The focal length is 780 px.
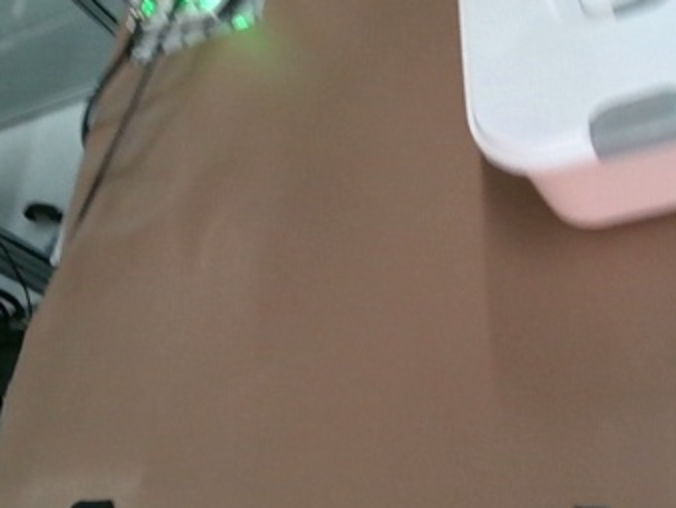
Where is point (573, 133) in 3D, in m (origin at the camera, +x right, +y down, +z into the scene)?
(0.157, -0.081, 0.505)

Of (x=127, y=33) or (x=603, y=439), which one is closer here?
(x=603, y=439)

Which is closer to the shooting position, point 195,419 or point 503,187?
point 503,187

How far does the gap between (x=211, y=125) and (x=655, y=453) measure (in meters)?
0.645

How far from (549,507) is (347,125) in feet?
1.501

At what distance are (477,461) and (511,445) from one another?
0.030 m

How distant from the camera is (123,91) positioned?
1093 millimetres

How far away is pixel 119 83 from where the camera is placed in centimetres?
111.0

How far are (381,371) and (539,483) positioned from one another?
0.173 meters

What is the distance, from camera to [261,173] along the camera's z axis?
87.8 centimetres

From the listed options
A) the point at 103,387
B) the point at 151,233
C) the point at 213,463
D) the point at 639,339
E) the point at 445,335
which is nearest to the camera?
the point at 639,339

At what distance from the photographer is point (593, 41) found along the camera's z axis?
0.527 m

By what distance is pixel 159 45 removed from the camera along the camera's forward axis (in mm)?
1091

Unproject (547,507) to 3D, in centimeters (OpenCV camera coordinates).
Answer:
(15.3, 18.5, 55.6)

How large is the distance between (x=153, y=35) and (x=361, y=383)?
0.650 meters

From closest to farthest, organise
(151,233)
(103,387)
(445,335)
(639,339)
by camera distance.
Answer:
(639,339)
(445,335)
(103,387)
(151,233)

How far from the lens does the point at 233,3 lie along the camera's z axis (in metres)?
1.054

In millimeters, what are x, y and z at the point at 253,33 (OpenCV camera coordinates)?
(-109, -286, 1009)

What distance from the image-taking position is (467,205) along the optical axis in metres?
0.715

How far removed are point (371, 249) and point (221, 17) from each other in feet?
1.574

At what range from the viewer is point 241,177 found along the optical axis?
89.0cm

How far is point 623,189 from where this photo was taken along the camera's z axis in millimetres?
567

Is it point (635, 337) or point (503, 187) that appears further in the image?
point (503, 187)
